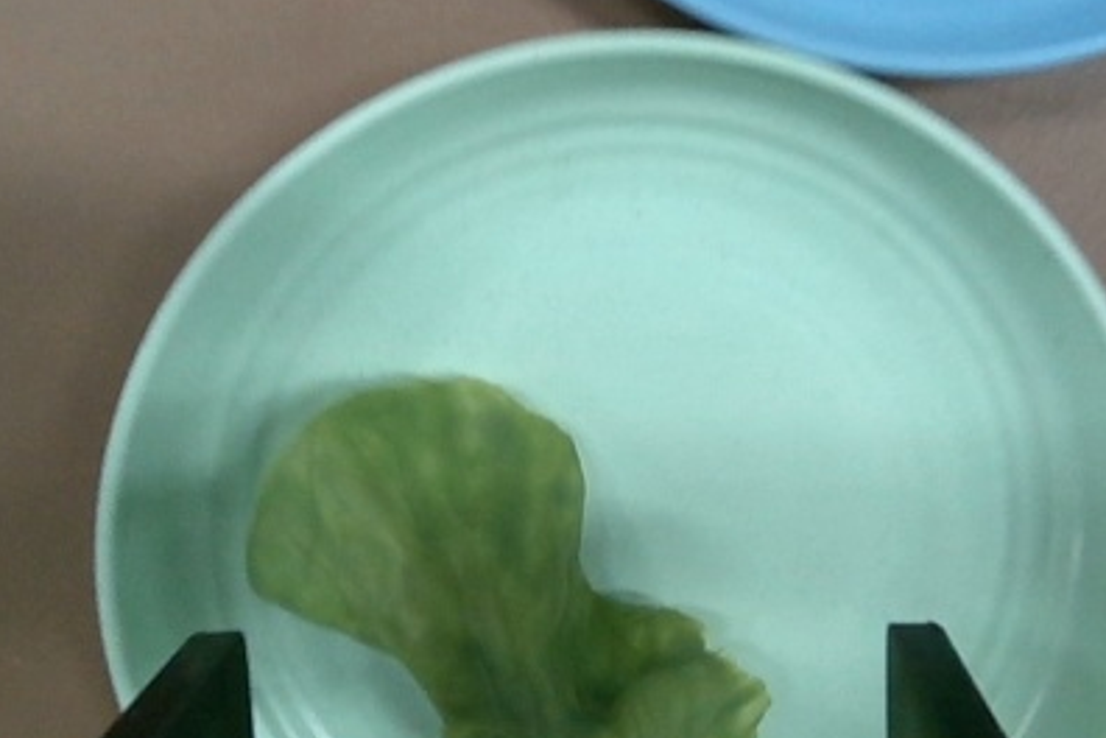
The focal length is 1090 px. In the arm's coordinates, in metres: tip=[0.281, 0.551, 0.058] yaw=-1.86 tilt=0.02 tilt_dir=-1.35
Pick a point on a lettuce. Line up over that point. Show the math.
Lettuce: pixel (495, 635)
Where the gripper would land: (582, 528)
Error right in the picture ≈ -0.016 m
Error up in the picture ≈ -0.016 m
Picture right, in the arm's axes = (cos(yaw), sin(yaw)) = (cos(-1.86), sin(-1.86)) = (-0.285, -0.958)
Picture up, in the arm's axes = (-sin(yaw), cos(yaw)) = (0.958, -0.285)
Move = error right × picture right + error up × picture up = -0.016 × (-0.285, -0.958) + (-0.016) × (0.958, -0.285) = (-0.011, 0.020) m
Goal = tip + move = (0.281, 0.551) + (-0.011, 0.020) = (0.270, 0.571) m
Length of the move = √((-0.011)² + 0.020²) = 0.023 m
Lined up before the move (within 0.02 m)? 0.023 ≥ 0.02, so no
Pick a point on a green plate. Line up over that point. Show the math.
Green plate: pixel (864, 356)
Where the gripper would land: (582, 528)
Error right in the picture ≈ 0.056 m
Error up in the picture ≈ 0.032 m
Picture right, in the arm's axes = (cos(yaw), sin(yaw)) = (cos(-1.86), sin(-1.86)) = (-0.285, -0.958)
Picture up, in the arm's axes = (-sin(yaw), cos(yaw)) = (0.958, -0.285)
Move = error right × picture right + error up × picture up = 0.056 × (-0.285, -0.958) + 0.032 × (0.958, -0.285) = (0.015, -0.063) m
Goal = tip + move = (0.281, 0.551) + (0.015, -0.063) = (0.296, 0.488) m
Length of the move = √(0.015² + (-0.063)²) = 0.065 m
Lined up before the move (within 0.02 m)? 0.065 ≥ 0.02, so no
